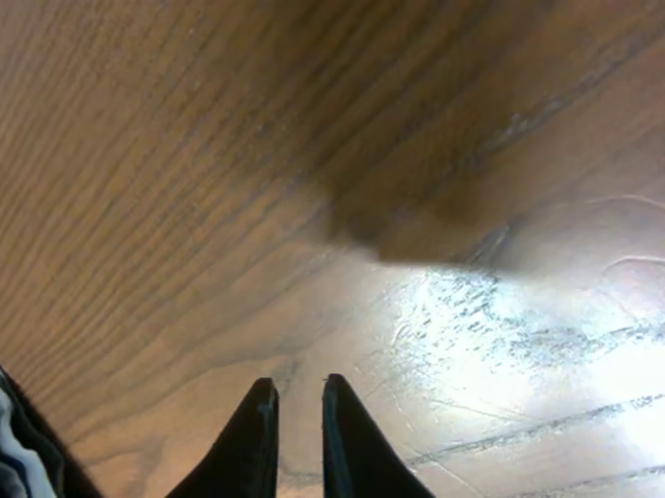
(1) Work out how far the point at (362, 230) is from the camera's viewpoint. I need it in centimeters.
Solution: 12.0 cm
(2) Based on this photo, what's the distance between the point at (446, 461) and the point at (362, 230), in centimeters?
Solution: 7.7 cm
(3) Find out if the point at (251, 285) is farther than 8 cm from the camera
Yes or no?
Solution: yes
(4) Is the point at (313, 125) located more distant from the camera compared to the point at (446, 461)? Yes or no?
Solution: no
